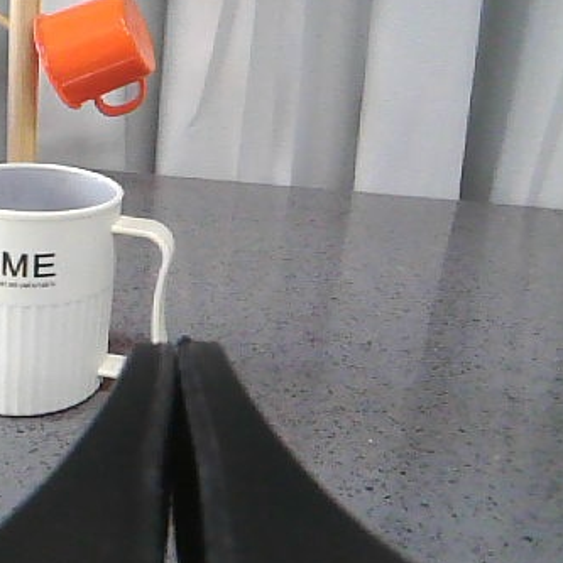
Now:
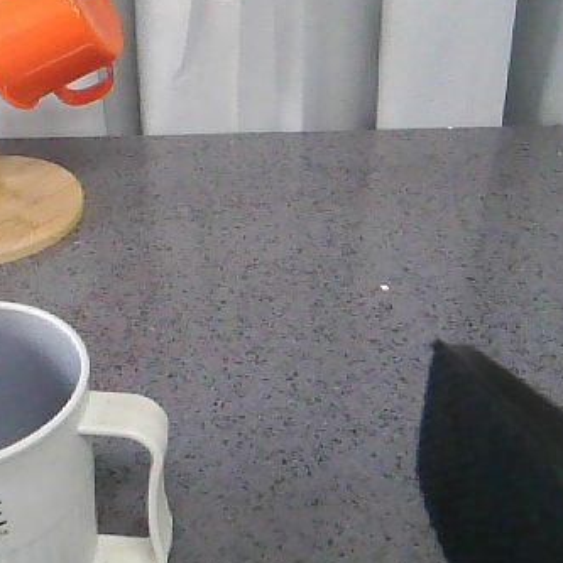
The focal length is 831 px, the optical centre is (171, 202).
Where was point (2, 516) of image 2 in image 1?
[53, 268]
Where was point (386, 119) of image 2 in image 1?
[361, 184]
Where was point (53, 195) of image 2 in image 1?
hidden
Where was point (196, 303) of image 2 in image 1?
[192, 265]
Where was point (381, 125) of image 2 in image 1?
[356, 189]
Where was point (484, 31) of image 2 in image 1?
[444, 115]
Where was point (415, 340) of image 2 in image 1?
[368, 302]
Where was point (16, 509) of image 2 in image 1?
[63, 266]
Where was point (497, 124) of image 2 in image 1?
[455, 198]
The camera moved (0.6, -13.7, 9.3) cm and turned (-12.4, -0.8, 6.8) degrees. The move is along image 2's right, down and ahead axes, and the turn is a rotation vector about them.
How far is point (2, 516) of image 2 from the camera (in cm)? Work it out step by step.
Match in image 1: (53, 268)
Lens distortion: small
Corrected for the turn = (53, 268) rotated by (12.4, 0.8, -6.8) degrees = (62, 101)
Parallax in y = 101 − 516 = -415 px
Pixels from centre = 101 − 202 = -101 px
Depth = (focal length × move down − pixels from centre × move ahead) ÷ parallax = (831 × (-13.7) − (-101) × 9.3) ÷ (-415) = (-11384.7 − (-939.3)) ÷ (-415) = -10445.4 ÷ (-415) = 25.2 cm
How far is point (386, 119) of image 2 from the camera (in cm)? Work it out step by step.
Match in image 1: (361, 184)
Lens distortion: small
Corrected for the turn = (361, 184) rotated by (12.4, 0.8, -6.8) degrees = (365, -24)
Parallax in y = -24 − 119 = -143 px
Pixels from centre = -24 − 202 = -226 px
Depth = (focal length × move down − pixels from centre × move ahead) ÷ parallax = (831 × (-13.7) − (-226) × 9.3) ÷ (-143) = (-11384.7 − (-2101.8)) ÷ (-143) = -9282.9 ÷ (-143) = 64.9 cm
